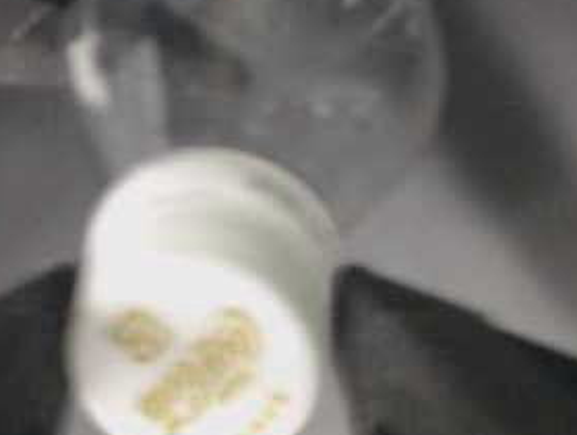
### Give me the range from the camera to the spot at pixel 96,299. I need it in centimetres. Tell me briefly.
From where the picture was taken, the spot at pixel 96,299 is about 15.9 centimetres away.

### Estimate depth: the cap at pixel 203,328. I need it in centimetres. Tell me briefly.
From where the picture was taken, the cap at pixel 203,328 is about 15.8 centimetres away.

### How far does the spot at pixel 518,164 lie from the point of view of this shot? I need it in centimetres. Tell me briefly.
Along the camera's viewing axis, the spot at pixel 518,164 is 36.1 centimetres out.

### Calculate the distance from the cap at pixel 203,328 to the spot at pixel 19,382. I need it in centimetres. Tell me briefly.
The distance from the cap at pixel 203,328 to the spot at pixel 19,382 is 3.8 centimetres.

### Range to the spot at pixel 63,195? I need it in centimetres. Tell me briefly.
The spot at pixel 63,195 lies at roughly 37.6 centimetres from the camera.

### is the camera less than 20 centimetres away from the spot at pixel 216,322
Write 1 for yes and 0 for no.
1

